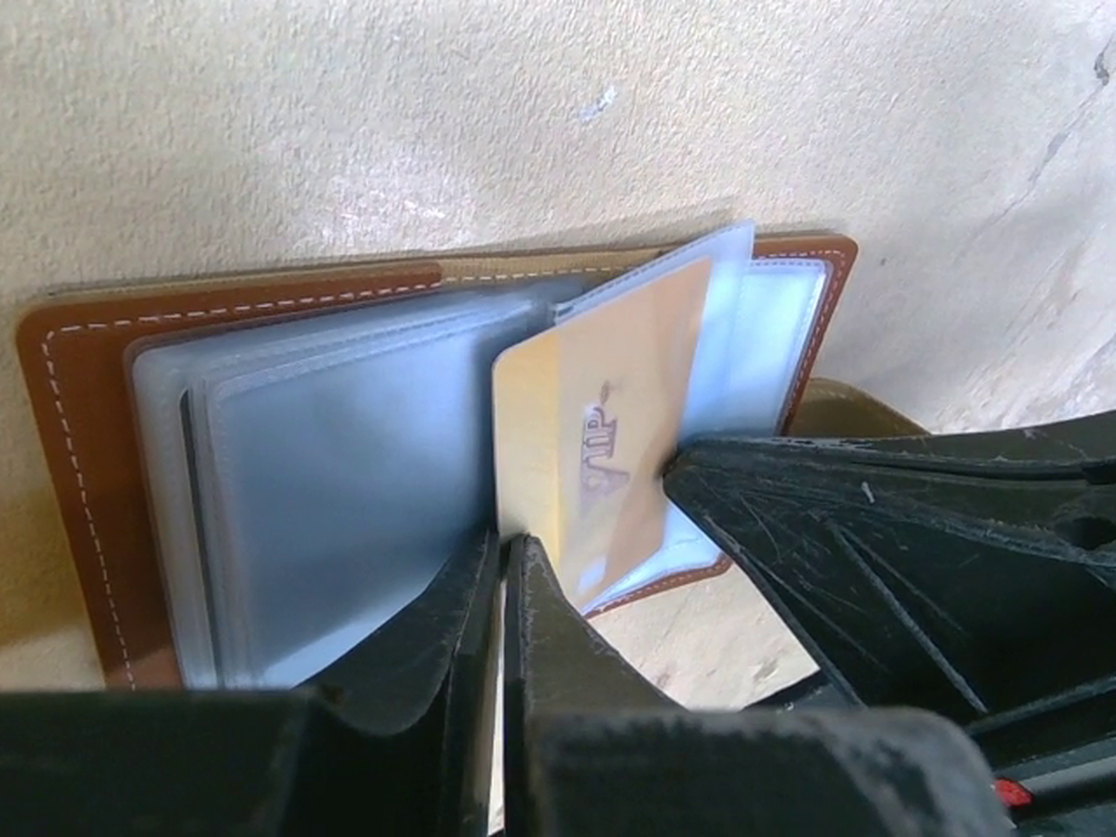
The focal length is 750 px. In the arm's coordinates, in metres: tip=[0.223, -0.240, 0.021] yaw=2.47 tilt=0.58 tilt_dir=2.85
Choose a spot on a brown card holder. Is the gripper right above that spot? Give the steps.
Brown card holder: at (81, 330)
Spot straight below the gripper: (473, 506)
Error right in the image ≈ -0.056 m
Error up in the image ≈ 0.059 m
Image right, in the arm's axes = (cos(yaw), sin(yaw)) = (cos(2.47), sin(2.47)) = (-0.783, 0.622)
Image up, in the arm's axes = (-sin(yaw), cos(yaw)) = (-0.622, -0.783)
Move = error right × image right + error up × image up = -0.056 × (-0.783, 0.622) + 0.059 × (-0.622, -0.783) = (0.007, -0.081) m
Target = tip + move = (0.223, -0.240) + (0.007, -0.081) = (0.230, -0.321) m
Distance to move = √(0.007² + (-0.081)²) = 0.081 m
Lined up (within 0.02 m)? 0.081 ≥ 0.02, so no
